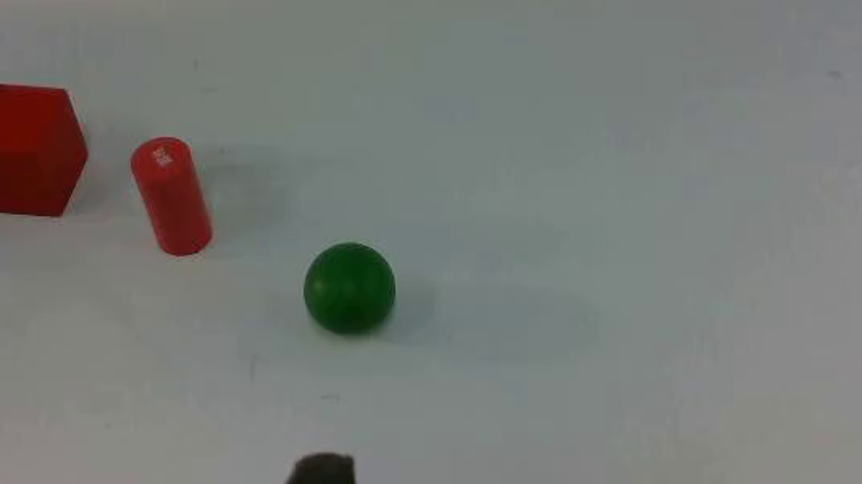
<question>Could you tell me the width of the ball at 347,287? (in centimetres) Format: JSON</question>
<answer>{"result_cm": 4.2}</answer>
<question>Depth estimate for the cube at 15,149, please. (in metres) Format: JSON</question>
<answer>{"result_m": 0.493}</answer>
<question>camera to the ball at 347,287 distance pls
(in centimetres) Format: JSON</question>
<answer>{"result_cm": 44.9}</answer>
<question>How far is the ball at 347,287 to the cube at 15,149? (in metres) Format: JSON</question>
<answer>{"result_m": 0.186}</answer>
